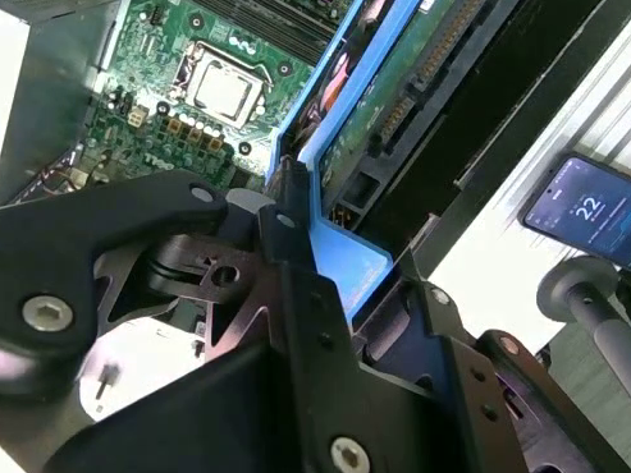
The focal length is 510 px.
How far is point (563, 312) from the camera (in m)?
0.528
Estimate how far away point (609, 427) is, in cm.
188.2
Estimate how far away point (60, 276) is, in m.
0.075
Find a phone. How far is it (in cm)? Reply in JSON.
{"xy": [589, 206], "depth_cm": 46.1}
